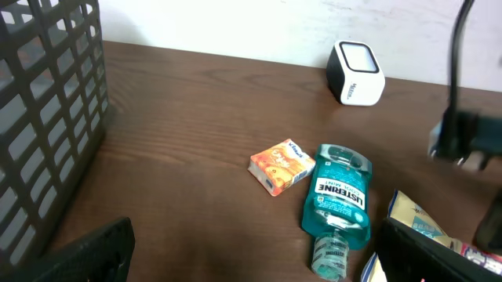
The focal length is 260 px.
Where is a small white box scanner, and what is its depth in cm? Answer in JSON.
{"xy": [354, 74], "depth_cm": 47.0}
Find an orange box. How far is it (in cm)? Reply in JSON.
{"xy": [281, 164], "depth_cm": 31.5}
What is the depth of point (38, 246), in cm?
21.4
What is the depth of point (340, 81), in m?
0.490
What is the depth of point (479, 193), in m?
0.373
